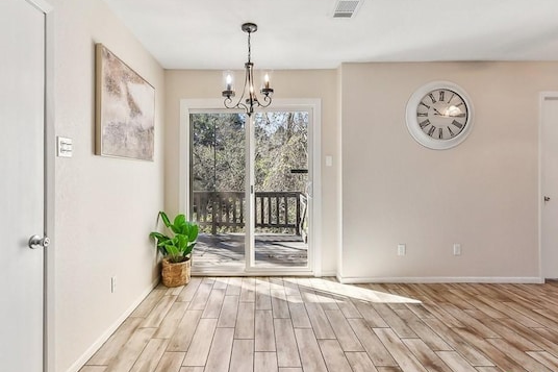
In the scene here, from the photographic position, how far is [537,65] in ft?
13.5

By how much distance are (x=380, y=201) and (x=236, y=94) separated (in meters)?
2.11

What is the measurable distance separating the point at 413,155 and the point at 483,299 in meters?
1.62

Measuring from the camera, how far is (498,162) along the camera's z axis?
162 inches

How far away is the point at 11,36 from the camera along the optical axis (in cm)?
150

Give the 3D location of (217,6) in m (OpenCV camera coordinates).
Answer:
(-0.46, -1.33, 2.53)

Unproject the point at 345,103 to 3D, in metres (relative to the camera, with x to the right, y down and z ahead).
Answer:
(0.75, -0.95, 4.02)

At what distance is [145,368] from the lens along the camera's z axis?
2.17 m

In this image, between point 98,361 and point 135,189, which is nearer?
point 98,361

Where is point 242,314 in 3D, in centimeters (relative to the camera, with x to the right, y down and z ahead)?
(-33, 114, 308)

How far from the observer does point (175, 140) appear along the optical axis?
13.6 ft

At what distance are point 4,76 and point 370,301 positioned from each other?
332 centimetres

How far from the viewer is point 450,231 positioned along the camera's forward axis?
4102 millimetres

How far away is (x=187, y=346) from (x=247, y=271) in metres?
1.82

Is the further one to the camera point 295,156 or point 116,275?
point 295,156

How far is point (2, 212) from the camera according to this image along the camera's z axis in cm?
145

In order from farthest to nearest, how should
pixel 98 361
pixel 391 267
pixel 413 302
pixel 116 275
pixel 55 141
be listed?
1. pixel 391 267
2. pixel 413 302
3. pixel 116 275
4. pixel 98 361
5. pixel 55 141

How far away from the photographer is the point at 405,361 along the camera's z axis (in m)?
2.37

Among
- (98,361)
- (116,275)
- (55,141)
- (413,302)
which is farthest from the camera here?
(413,302)

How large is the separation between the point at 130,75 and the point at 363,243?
3.00m

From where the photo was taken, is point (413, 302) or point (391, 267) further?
point (391, 267)

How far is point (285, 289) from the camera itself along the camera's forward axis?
378cm

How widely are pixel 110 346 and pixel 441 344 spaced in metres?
2.39
